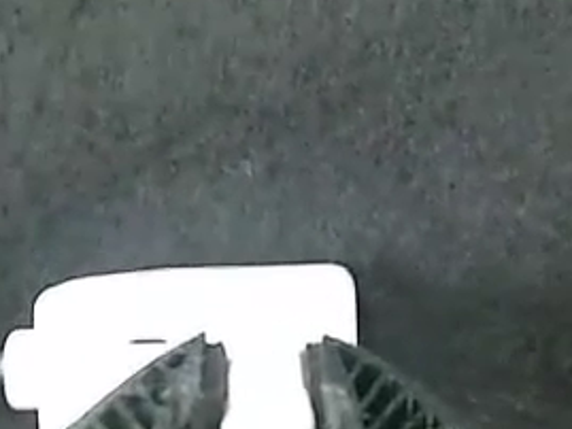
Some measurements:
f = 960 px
Given 210 millimeters, is the gripped socket near [118, 328] nearer the camera than that? Answer yes or no.
Yes.
Depth estimate for point [303, 226], please.
159 millimeters.
Find the depth of point [326, 139].
158 millimeters.
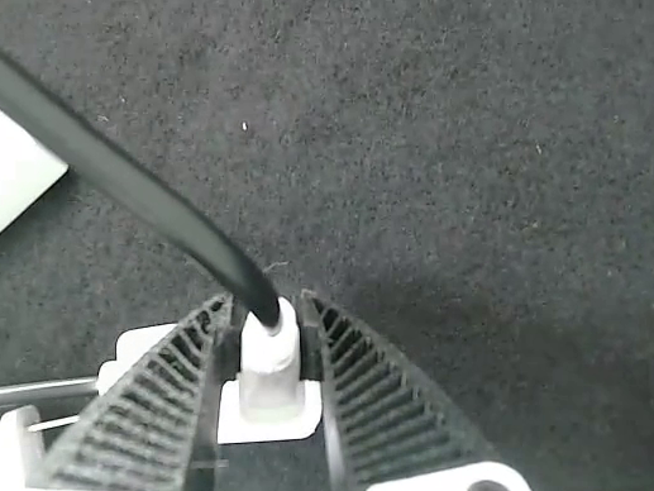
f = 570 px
Given 160 millimeters, is point [203, 400] nearer the camera than that? Answer yes or no.
Yes.
Depth estimate for the white plug near [267, 379], please.
116 millimeters.
Find the depth of point [132, 305].
159 millimeters.
